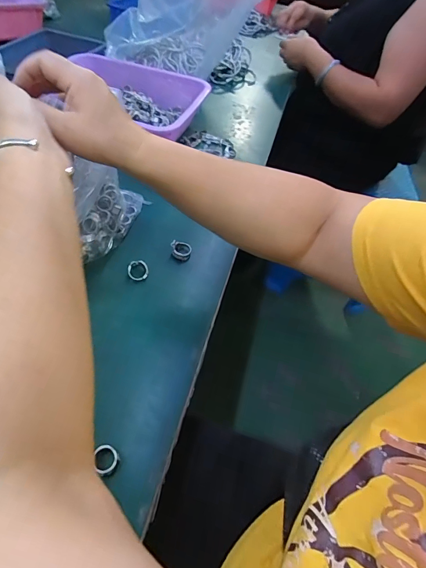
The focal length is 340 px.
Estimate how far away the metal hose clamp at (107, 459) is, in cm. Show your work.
Edge pixels: (107, 444), (107, 478)
Actual size ≈ 2.9 cm
Apparent size = 478 − 444 = 34 px
Depth = focal length × actual size / apparent size = 340 × 2.9 / 34 = 29.0 cm
